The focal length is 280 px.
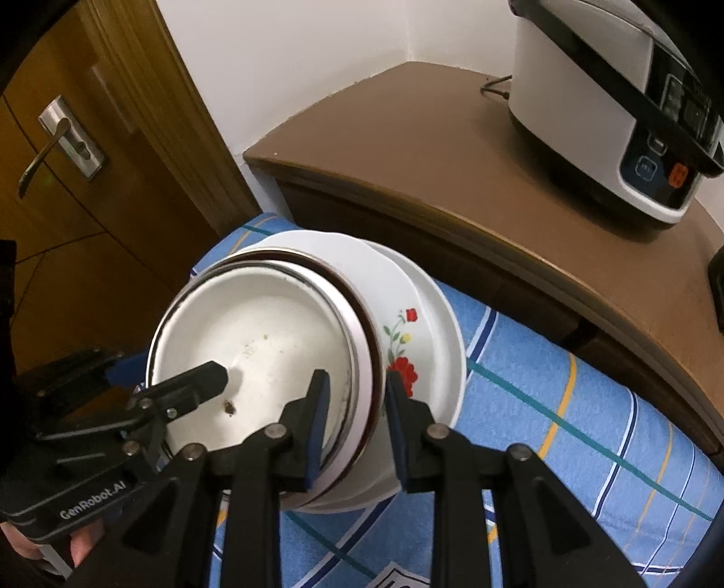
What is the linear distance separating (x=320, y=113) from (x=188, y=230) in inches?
12.19

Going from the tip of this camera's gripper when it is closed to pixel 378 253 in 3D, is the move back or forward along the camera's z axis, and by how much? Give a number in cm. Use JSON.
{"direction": "forward", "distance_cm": 3.6}

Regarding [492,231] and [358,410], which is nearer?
[358,410]

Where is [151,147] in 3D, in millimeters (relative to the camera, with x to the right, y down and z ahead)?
(-177, -142, 165)

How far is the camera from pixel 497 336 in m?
0.170

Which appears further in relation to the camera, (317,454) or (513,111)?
(513,111)

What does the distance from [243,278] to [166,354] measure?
5.6 centimetres

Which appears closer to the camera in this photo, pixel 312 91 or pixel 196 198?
pixel 196 198

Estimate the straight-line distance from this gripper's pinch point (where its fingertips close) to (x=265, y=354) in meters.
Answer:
0.051

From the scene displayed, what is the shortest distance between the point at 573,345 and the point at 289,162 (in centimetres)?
29.2

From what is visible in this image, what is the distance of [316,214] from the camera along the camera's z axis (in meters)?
0.270

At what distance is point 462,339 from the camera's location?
0.166 meters

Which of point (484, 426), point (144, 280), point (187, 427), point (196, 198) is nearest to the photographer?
point (187, 427)

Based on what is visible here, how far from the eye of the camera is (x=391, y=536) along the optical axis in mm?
126

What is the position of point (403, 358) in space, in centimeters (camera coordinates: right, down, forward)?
(2.7, 2.7, 14.7)

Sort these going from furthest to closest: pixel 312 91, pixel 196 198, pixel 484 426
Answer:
pixel 312 91 → pixel 196 198 → pixel 484 426

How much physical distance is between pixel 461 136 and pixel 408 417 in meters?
0.246

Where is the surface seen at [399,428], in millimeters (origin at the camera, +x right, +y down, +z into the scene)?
(15, 37, 80)

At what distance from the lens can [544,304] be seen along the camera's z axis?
6.61 inches

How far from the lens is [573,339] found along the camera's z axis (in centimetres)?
16.7

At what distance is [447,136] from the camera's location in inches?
8.24

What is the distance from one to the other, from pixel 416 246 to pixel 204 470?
0.205 metres

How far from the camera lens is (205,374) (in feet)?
0.357

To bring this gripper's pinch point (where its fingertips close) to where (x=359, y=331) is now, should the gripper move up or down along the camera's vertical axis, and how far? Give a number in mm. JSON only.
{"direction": "up", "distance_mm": 29}

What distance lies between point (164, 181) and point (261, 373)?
0.225m

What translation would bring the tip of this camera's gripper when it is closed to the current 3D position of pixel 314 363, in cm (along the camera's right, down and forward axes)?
(-2.0, -0.9, 0.6)

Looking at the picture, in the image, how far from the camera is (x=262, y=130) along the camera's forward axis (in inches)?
9.90
